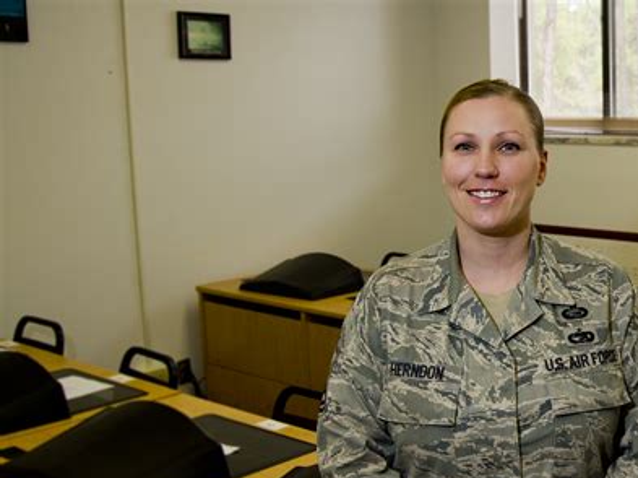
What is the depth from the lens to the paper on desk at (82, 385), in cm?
351.4
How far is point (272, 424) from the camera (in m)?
3.017
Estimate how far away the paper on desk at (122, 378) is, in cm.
361.3
